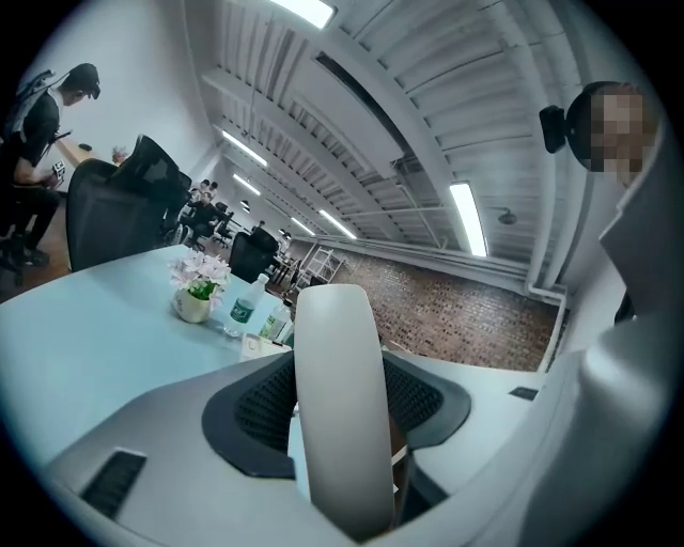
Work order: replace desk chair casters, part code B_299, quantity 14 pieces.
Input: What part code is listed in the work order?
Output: The part code listed is B_299.
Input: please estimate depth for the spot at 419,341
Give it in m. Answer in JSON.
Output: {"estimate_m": 2.55}
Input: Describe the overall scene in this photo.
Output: This is a fisheye view of an open indoor workspace with a white beamed ceiling, long bright lights and a brick wall. A pale blue table holds a potted bunch of flowers and plastic bottles, with dark office chairs behind it. A person in a dark cap is at the left, and other people are farther back in the room.
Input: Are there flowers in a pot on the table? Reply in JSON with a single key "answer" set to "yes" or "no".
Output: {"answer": "yes"}
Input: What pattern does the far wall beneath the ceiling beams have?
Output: Exposed brick
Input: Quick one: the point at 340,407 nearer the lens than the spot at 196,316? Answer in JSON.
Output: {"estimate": true}
